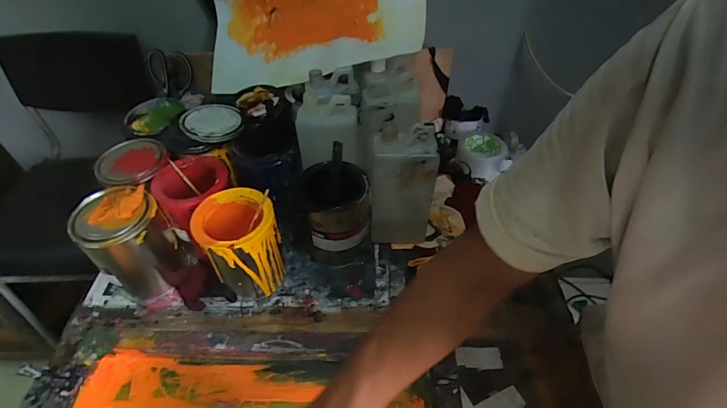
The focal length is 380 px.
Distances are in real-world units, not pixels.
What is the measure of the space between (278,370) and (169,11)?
2.355 ft

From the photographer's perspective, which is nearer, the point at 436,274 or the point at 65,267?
the point at 436,274

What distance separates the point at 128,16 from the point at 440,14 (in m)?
0.634

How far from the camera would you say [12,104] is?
876 mm

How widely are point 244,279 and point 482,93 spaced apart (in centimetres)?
65.9

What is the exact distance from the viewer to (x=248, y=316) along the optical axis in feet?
1.868

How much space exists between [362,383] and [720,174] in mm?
313

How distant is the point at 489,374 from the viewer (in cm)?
51.8

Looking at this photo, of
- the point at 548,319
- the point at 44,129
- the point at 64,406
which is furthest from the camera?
the point at 44,129

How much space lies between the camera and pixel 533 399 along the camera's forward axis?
48.8 cm

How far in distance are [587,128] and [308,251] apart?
48.7 centimetres

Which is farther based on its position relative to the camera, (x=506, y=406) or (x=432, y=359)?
(x=506, y=406)

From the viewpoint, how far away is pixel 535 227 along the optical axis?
29.4cm

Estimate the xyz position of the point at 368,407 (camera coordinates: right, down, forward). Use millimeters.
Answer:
(5, 196, 363)

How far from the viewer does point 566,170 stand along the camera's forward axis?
0.267m

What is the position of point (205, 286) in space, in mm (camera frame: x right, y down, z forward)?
(-248, 130, 594)

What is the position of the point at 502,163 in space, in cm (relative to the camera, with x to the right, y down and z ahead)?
(28.6, -8.4, 77.8)

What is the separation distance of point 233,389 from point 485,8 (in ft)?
2.594

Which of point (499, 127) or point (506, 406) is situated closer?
point (506, 406)

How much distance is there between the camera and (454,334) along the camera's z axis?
1.210 ft

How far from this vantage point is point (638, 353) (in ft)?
0.927

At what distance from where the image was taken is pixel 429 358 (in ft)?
1.213

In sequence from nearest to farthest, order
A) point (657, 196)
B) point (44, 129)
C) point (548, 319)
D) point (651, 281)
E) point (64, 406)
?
point (657, 196) < point (651, 281) < point (64, 406) < point (548, 319) < point (44, 129)
